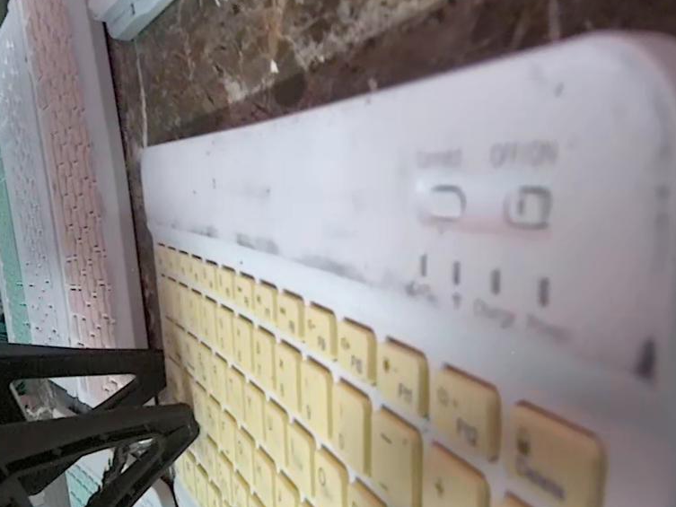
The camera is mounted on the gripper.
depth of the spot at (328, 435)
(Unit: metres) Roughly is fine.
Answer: Roughly 0.13 metres.
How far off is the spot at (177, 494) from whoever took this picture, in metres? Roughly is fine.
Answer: I'd estimate 0.29 metres.
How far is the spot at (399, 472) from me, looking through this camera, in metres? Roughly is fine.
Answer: Around 0.10 metres.
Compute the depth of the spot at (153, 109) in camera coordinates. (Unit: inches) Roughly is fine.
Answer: 10 inches, roughly.
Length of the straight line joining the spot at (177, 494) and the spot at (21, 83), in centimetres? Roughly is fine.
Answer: Around 29 centimetres, point to point.
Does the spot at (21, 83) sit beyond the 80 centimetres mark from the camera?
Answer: nope
